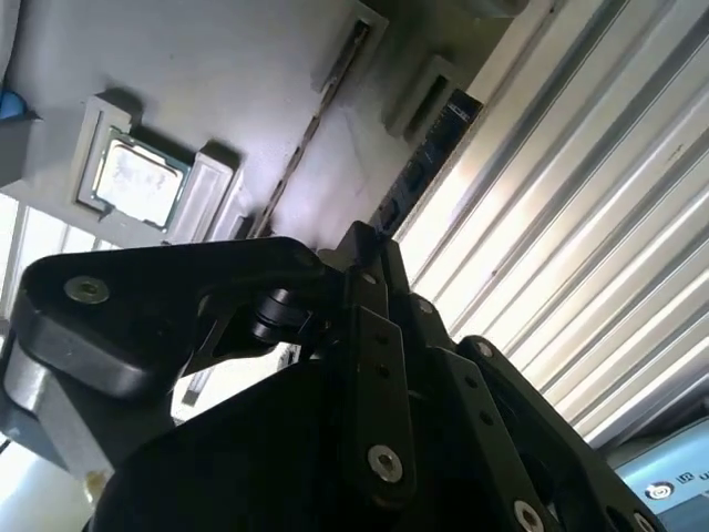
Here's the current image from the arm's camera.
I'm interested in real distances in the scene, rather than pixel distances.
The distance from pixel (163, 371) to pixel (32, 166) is 19.4 centimeters.
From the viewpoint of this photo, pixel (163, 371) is 6.8 centimeters away.
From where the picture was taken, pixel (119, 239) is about 22.2 centimeters away.
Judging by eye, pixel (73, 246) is 23.5 centimeters from the camera.
